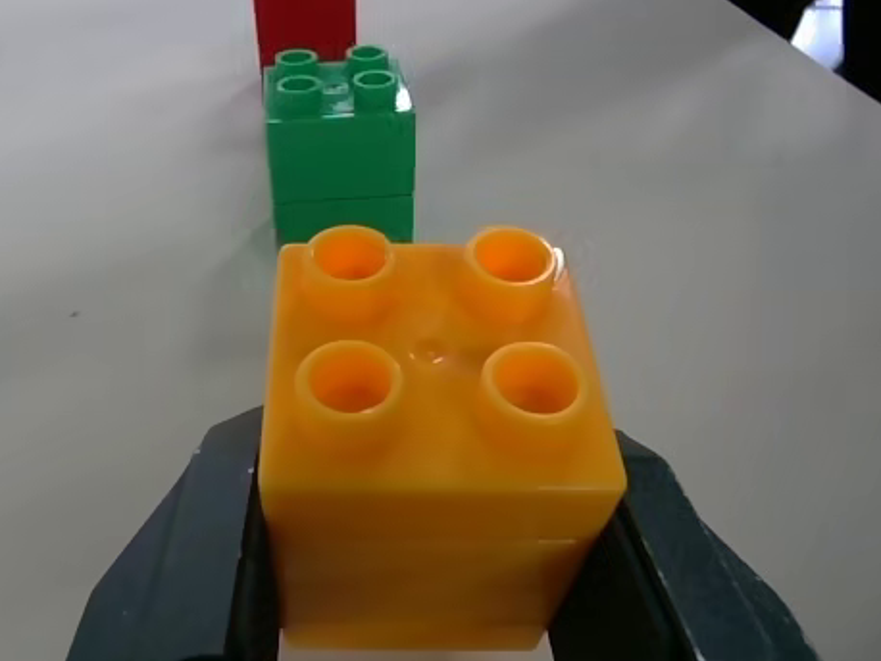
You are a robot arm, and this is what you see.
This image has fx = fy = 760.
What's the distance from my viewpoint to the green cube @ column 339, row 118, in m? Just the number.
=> 0.166
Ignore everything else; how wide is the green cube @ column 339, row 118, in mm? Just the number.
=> 33
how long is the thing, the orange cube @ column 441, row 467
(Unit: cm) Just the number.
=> 4.6
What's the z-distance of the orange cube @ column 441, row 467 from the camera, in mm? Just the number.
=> 68
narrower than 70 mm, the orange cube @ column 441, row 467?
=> Yes.
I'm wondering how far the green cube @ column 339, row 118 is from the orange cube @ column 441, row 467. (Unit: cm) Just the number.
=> 11.9
